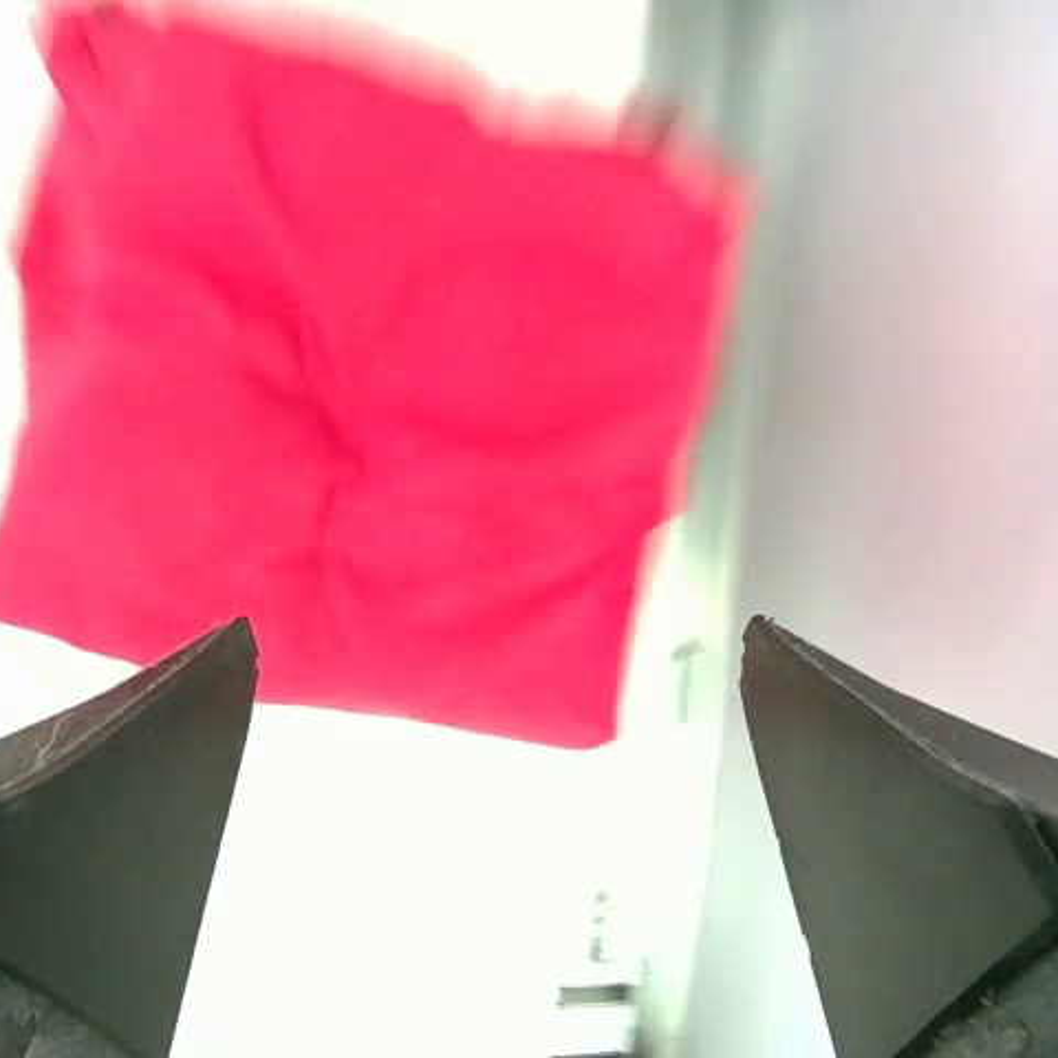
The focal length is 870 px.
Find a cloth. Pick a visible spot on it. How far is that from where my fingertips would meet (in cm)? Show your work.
Where the fingertips would meet: pixel (496, 651), depth ≈ 14.9 cm
Cloth: pixel (371, 336), depth ≈ 25.2 cm
Forward = object depth − fingertip depth = 25.2 − 14.9 = 10.3 cm
Right of the fingertips ≈ -3.8 cm
Down from the fingertips ≈ -7.8 cm
Straight-line distance = √(forward² + right² + down²) = √(10.3² + (-3.8)² + (-7.8)²) = 13.5 cm
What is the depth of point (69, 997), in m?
0.088
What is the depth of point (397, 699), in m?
0.279
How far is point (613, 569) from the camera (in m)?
0.285
